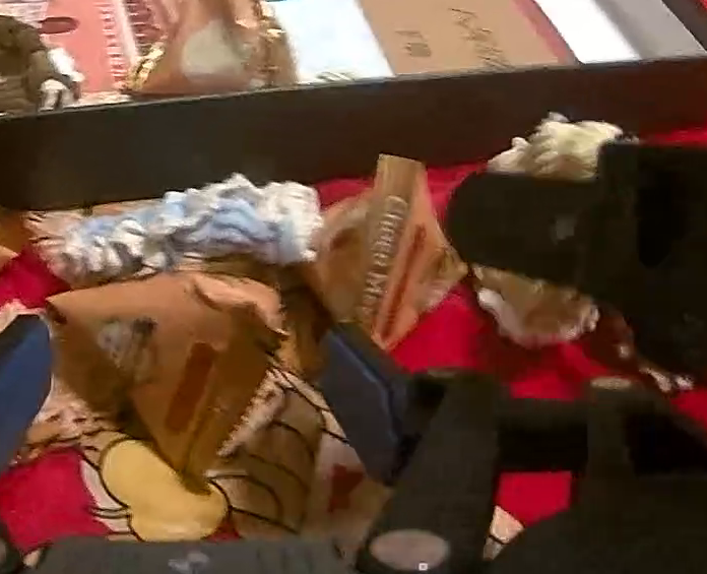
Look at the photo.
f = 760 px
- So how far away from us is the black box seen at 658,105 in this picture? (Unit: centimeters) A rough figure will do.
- Approx. 27 cm.
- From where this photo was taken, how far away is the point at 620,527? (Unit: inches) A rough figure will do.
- Approx. 3 in.
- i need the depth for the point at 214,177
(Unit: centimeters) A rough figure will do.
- Approx. 23 cm.
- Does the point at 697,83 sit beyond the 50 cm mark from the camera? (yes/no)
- No.
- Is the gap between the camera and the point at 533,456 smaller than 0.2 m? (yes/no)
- Yes.
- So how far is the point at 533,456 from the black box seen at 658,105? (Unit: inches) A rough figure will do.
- Approx. 8 in.
